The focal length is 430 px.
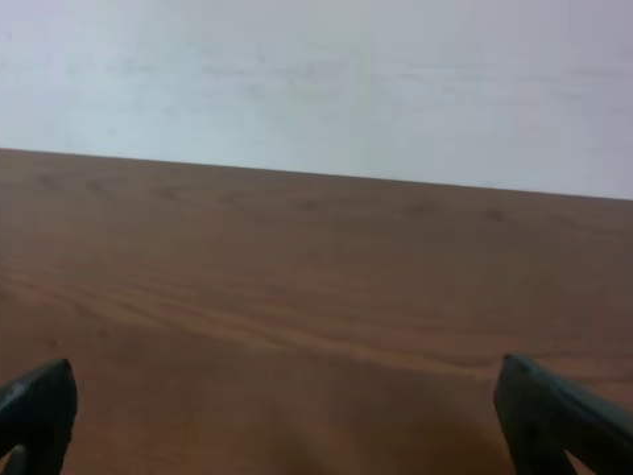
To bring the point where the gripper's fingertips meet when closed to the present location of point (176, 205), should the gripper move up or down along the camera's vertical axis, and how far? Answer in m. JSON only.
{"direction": "up", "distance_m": 0.076}

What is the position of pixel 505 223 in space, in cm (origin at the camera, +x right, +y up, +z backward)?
(21.8, 1.6, -51.2)

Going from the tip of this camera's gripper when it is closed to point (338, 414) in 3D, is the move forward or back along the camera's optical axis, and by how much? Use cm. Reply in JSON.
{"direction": "forward", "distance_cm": 18.8}

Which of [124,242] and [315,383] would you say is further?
[124,242]

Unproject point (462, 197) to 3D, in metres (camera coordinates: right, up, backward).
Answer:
(0.189, 0.052, -0.573)

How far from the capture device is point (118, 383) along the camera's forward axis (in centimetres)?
29.5

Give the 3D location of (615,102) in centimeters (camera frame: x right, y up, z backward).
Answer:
(34.6, 15.7, -52.2)

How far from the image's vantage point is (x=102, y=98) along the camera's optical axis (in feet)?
2.08

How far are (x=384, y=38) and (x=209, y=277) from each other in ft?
1.18

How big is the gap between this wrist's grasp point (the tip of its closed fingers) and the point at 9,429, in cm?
5.2

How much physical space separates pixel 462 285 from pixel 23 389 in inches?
15.14

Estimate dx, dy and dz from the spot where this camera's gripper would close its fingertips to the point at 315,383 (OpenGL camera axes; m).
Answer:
(0.007, -0.069, -0.209)

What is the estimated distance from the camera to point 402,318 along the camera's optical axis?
36.6 cm

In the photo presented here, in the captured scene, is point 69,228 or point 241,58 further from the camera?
point 241,58

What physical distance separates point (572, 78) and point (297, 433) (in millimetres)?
501

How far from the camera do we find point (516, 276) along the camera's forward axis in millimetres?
424

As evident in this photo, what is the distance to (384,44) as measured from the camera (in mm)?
531

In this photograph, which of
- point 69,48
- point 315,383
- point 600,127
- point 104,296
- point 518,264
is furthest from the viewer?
point 69,48

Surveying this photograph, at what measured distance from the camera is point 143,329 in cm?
34.2

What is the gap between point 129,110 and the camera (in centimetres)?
63.4

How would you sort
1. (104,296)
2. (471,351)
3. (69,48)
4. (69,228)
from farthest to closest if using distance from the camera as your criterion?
(69,48) → (69,228) → (104,296) → (471,351)

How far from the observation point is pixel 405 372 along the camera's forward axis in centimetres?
31.6

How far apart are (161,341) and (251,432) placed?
11.2 centimetres

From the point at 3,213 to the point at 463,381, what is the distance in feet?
1.81

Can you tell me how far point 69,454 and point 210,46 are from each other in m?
0.51

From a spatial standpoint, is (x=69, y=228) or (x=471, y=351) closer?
(x=471, y=351)

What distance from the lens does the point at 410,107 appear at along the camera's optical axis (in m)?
0.56
